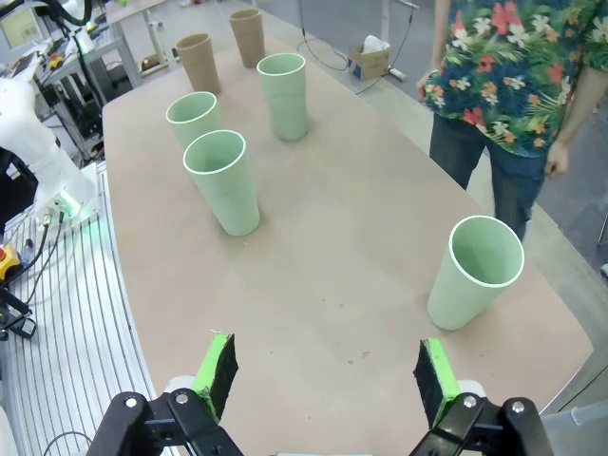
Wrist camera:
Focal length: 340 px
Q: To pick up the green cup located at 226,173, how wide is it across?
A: 77 millimeters
